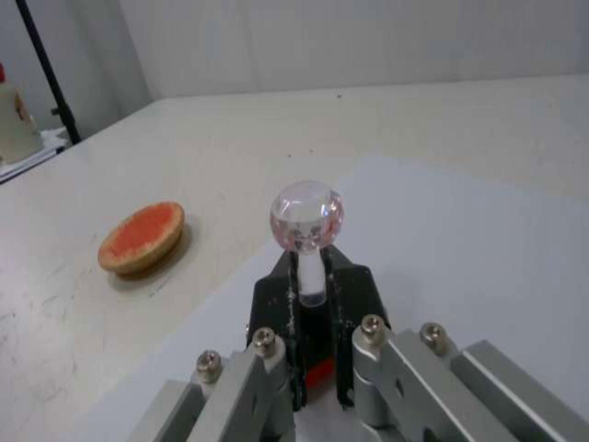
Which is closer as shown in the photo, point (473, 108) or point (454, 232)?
point (454, 232)

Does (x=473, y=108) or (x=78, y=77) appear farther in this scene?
(x=78, y=77)

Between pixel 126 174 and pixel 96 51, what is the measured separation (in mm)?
665

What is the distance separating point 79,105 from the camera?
92.9cm

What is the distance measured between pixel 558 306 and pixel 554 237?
0.147 ft

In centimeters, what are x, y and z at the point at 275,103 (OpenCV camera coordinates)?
(-2.9, -13.8, 45.8)

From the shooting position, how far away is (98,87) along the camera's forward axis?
36.66 inches

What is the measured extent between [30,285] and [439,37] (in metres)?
0.45

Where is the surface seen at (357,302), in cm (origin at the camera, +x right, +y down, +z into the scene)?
(2.1, 2.0, 10.1)

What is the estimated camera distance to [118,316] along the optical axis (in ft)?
0.69

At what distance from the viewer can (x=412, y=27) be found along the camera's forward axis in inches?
13.64

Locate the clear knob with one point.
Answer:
(307, 214)

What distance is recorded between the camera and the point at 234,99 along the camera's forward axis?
1.743ft

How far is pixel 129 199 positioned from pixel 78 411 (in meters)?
0.21

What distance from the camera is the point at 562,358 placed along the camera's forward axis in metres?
0.13

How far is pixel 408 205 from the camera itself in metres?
0.22

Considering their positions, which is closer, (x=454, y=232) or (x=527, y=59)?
(x=454, y=232)

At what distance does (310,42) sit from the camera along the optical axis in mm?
428
